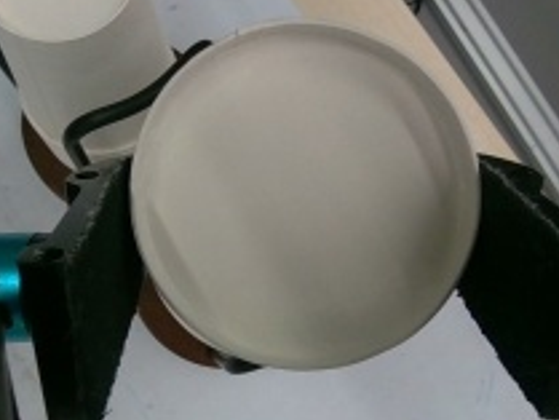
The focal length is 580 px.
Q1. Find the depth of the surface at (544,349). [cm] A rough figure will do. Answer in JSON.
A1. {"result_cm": 8}

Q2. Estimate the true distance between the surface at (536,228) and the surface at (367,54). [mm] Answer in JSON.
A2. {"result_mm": 39}

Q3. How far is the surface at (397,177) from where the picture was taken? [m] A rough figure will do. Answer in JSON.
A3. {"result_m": 0.10}

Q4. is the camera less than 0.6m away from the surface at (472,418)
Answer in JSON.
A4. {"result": true}

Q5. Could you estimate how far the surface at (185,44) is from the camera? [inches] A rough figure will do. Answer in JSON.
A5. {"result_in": 14}

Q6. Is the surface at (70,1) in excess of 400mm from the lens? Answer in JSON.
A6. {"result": false}

